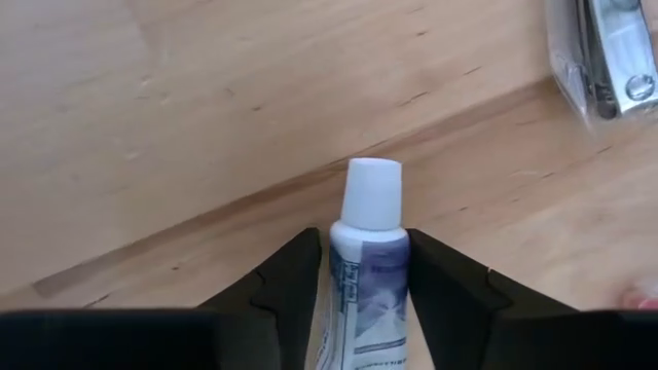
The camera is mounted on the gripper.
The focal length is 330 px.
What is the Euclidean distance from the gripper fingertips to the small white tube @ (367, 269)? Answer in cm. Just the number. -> 1.9
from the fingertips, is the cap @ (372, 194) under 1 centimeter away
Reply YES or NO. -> NO.
